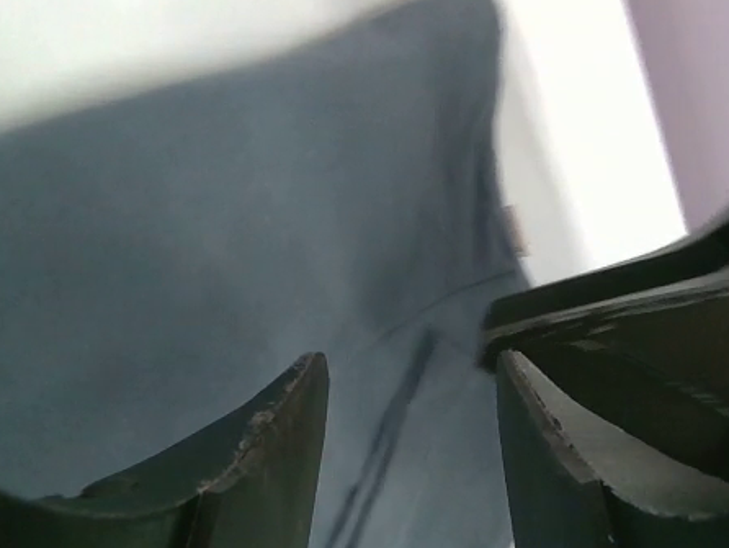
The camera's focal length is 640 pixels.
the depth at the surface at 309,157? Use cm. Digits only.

20.7

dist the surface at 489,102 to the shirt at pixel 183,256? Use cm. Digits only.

15.4

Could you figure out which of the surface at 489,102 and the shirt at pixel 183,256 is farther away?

surface at 489,102

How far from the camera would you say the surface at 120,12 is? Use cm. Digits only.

17.5

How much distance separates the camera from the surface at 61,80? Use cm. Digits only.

16.4

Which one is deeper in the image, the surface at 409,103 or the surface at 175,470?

surface at 409,103

